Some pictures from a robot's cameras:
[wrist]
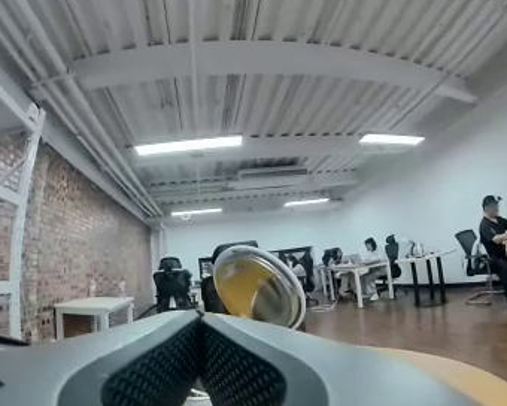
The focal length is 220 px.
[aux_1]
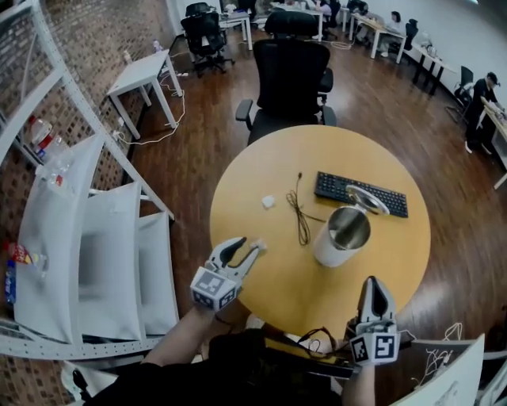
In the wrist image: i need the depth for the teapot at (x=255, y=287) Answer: About 0.27 metres.
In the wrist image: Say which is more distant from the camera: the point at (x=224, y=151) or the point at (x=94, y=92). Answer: My answer is the point at (x=224, y=151).
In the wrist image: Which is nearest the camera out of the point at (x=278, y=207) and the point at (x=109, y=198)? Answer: That's the point at (x=109, y=198).
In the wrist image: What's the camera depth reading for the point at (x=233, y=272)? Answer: 0.28 metres or so.
